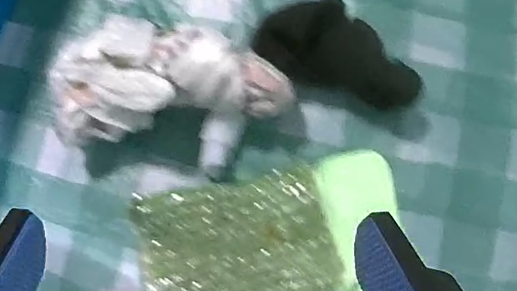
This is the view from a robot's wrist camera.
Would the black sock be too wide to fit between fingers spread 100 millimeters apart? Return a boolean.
False
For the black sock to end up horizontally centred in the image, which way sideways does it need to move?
Left.
